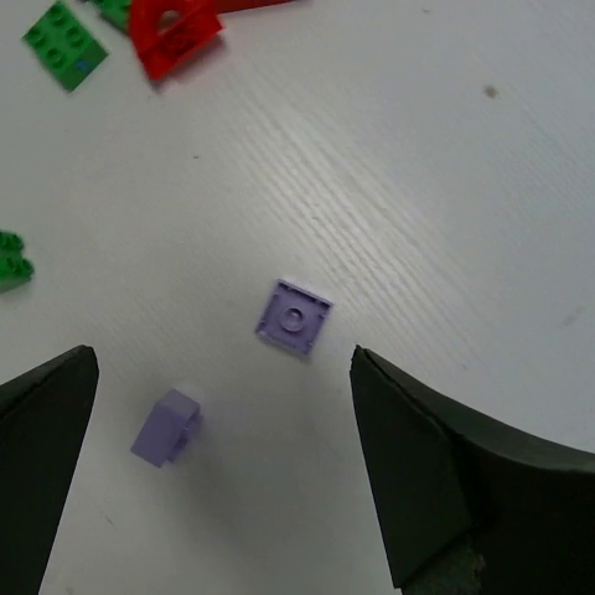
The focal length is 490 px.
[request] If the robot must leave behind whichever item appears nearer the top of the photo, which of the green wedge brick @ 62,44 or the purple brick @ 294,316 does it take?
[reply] the purple brick
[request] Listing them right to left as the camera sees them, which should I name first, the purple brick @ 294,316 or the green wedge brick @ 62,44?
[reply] the purple brick
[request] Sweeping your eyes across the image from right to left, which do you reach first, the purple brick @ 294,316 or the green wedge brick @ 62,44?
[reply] the purple brick
